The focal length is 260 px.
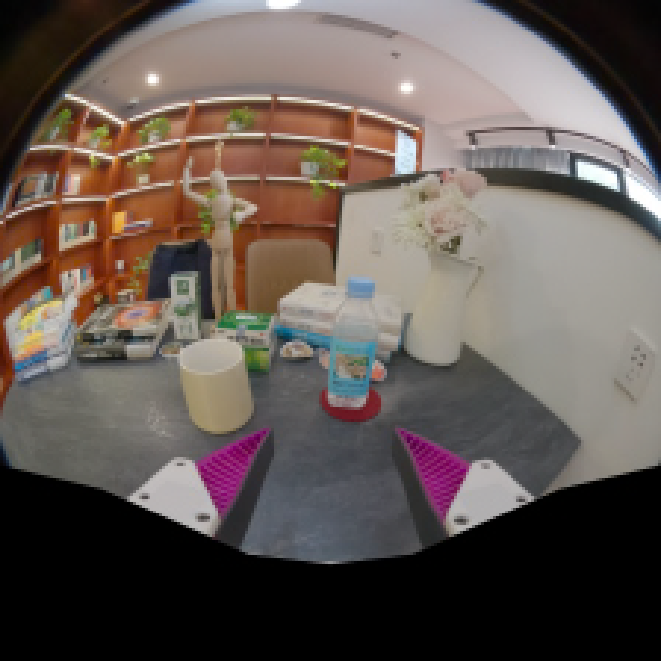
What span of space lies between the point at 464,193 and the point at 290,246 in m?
0.793

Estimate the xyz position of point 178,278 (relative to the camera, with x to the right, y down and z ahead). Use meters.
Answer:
(-0.284, -0.093, 0.409)

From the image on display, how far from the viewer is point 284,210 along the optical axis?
221.5 cm

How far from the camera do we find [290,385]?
1.246ft

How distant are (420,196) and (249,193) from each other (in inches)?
83.36

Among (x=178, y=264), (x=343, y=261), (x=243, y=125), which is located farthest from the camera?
(x=243, y=125)

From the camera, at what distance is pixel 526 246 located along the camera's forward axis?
0.378 m

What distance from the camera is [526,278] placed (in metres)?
0.389

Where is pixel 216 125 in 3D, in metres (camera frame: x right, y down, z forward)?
(-1.088, -1.923, 1.639)

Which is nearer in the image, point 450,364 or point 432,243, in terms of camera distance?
point 432,243

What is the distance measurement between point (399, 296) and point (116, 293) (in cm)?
287.2

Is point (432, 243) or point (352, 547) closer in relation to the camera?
point (352, 547)

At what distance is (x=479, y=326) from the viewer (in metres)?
0.525

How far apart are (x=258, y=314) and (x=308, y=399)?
0.167 metres

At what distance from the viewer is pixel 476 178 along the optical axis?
1.219 feet

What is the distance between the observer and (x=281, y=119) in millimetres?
1808

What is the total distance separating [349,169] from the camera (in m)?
2.074
